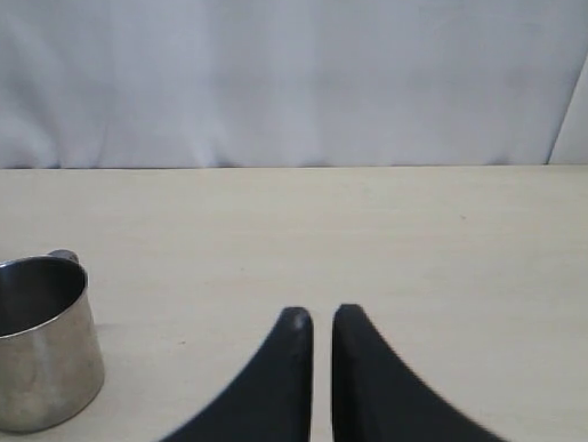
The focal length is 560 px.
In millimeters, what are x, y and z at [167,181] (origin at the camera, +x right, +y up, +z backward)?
(-152, 48, -680)

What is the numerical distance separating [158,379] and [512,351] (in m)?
0.255

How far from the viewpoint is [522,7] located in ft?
2.023

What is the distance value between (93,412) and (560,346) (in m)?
0.331

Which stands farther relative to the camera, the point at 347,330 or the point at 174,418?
the point at 174,418

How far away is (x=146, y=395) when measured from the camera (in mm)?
378

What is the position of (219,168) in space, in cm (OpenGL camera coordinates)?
(-9.4, 6.7, -71.3)

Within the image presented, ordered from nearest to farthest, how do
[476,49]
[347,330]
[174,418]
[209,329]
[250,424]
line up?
[250,424]
[347,330]
[174,418]
[209,329]
[476,49]

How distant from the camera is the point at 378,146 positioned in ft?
2.308

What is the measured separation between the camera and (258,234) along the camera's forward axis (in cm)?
56.5

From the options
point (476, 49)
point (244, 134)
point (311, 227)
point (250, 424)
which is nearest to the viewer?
point (250, 424)

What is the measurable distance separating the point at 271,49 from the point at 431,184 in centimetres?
24.4

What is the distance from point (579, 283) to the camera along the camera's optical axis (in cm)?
48.7

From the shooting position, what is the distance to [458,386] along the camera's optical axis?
15.04 inches

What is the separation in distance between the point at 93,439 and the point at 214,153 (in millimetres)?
418

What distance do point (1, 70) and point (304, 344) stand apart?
2.214 ft

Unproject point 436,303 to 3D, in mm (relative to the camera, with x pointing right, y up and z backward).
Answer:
(118, -68, -464)

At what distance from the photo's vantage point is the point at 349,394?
8.6 cm

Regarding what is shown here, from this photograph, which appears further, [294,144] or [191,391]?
[294,144]

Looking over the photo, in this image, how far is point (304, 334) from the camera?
0.101m

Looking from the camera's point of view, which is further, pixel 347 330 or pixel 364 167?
pixel 364 167

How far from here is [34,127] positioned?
687mm

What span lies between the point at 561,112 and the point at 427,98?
165 millimetres
